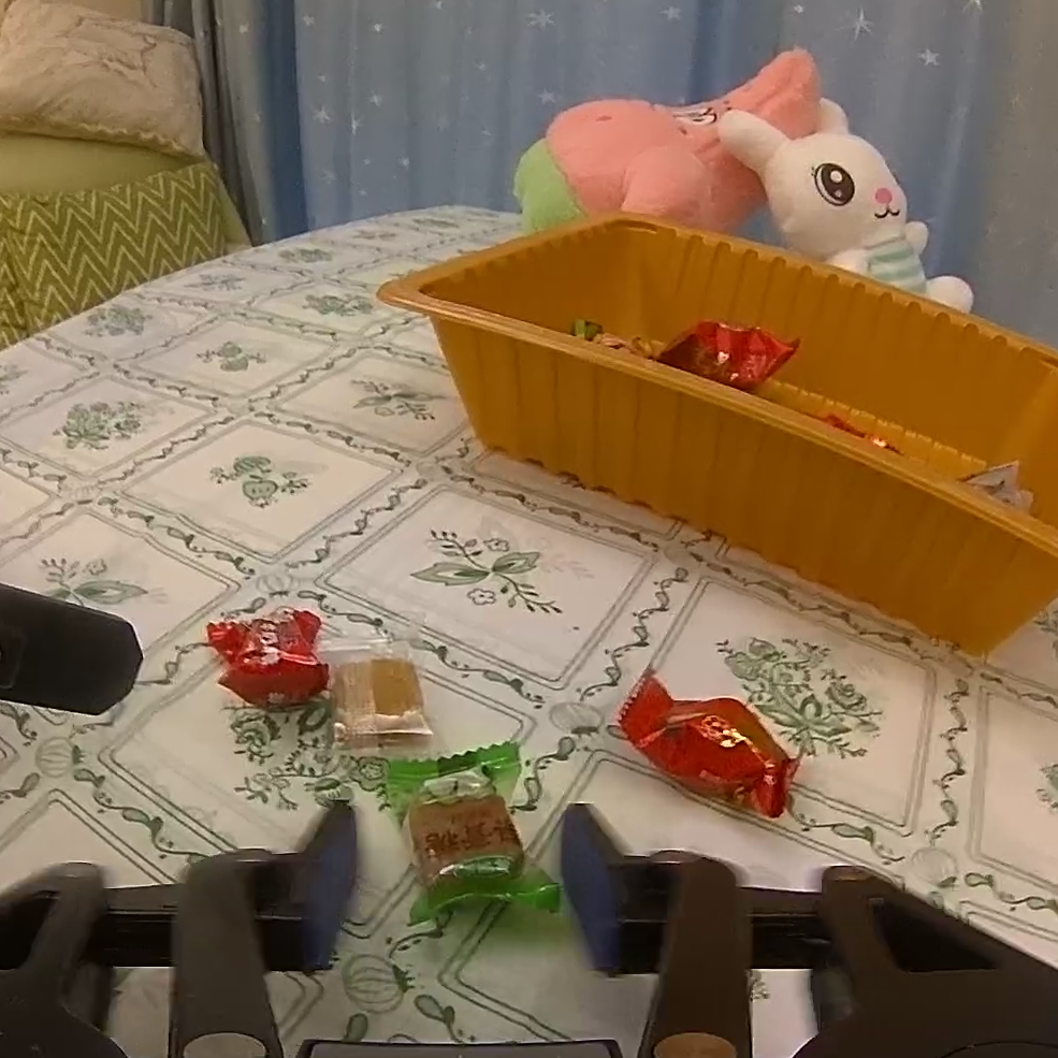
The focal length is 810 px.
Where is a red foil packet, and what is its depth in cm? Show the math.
Pixel: (714, 747)
Edges: (692, 787), (726, 697)
Span in the image = sqrt((726 - 692)^2 + (787 - 697)^2) = 96 px
Actual span: about 2.2 cm
Distance from the camera = focal length * actual span / span in the image = 810 * 2.2 / 96 = 18.6 cm
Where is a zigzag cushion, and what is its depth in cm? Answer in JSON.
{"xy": [58, 251], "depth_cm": 97.8}
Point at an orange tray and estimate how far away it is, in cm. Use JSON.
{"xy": [881, 529], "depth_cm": 21.6}
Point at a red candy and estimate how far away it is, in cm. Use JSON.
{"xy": [726, 353], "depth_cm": 33.4}
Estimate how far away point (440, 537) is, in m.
0.262
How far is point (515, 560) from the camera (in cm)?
25.4
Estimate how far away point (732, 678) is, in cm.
21.4
